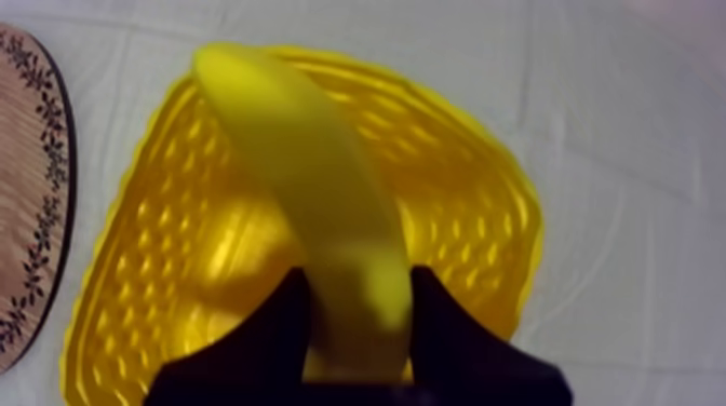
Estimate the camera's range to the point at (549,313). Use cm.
About 29.3 cm from the camera.
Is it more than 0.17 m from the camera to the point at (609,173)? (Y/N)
Y
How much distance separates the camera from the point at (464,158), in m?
It's about 0.211 m away.
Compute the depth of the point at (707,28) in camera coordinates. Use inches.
13.0 in.
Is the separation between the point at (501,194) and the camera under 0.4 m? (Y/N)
Y
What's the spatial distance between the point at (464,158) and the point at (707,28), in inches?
About 15.3 in, straight-line.
